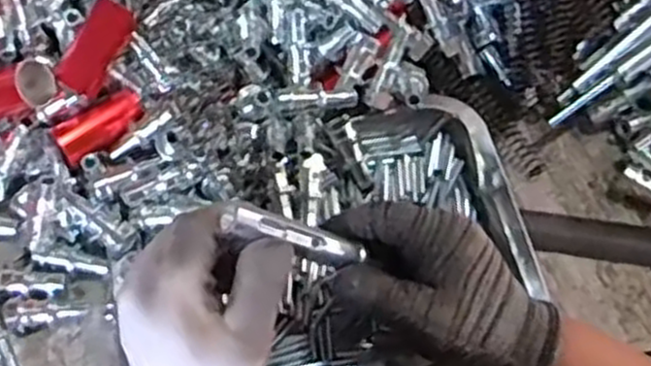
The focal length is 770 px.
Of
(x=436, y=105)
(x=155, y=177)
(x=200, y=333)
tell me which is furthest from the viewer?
(x=436, y=105)

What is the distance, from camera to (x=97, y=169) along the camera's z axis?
0.489 metres

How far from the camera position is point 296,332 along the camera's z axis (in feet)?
1.613

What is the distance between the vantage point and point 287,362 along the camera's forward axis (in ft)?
1.575

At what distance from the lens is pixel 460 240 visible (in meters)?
0.414

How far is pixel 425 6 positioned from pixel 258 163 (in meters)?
0.161

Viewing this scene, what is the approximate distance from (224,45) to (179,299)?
0.669ft

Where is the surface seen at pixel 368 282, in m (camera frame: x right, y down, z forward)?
(0.021, 0.052, 0.411)

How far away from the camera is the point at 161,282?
37.8 cm

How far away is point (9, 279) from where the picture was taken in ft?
1.597

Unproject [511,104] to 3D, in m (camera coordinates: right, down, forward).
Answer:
(0.130, -0.056, 0.558)

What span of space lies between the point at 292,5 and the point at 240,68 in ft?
0.185

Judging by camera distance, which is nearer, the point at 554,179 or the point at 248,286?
the point at 248,286

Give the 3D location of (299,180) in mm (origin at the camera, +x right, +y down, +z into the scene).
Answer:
(-18, -2, 511)

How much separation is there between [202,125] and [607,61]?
0.279m

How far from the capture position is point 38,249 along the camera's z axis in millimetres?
490

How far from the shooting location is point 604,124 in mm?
566

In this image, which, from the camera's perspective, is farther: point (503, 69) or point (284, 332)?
point (503, 69)

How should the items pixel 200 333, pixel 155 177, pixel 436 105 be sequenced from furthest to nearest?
pixel 436 105 → pixel 155 177 → pixel 200 333

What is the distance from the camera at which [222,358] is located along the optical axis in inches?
14.97

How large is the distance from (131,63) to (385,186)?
0.190m

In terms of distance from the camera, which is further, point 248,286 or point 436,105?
point 436,105

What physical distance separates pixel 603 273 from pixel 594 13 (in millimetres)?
171
